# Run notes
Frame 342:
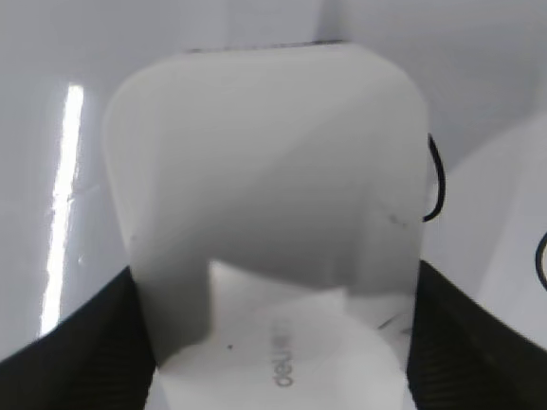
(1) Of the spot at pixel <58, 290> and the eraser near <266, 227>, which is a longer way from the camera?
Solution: The spot at pixel <58, 290> is further.
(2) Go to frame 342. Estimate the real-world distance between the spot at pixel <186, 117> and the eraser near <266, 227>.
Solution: Just about 2.7 cm.
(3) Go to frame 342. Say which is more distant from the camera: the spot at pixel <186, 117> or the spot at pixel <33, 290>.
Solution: That would be the spot at pixel <33, 290>.
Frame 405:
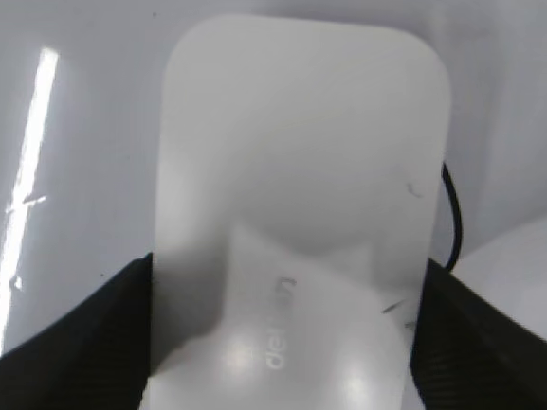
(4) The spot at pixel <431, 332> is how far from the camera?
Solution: I'd say 10.2 cm.
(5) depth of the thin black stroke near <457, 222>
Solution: 12.7 cm or so.
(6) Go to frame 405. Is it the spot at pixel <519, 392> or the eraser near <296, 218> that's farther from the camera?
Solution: That would be the eraser near <296, 218>.
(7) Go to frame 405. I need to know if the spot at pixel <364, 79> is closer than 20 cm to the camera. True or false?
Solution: true
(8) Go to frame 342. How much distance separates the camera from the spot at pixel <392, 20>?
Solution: I'd say 13.9 cm.
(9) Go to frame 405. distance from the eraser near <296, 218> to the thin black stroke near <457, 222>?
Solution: Straight line: 5.3 cm.
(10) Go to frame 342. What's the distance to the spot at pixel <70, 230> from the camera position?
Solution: Around 17.8 cm.
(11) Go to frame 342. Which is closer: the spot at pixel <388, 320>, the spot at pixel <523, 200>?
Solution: The nearer one is the spot at pixel <388, 320>.
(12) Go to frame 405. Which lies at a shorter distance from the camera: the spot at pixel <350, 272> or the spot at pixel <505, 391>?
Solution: The closer one is the spot at pixel <505, 391>.
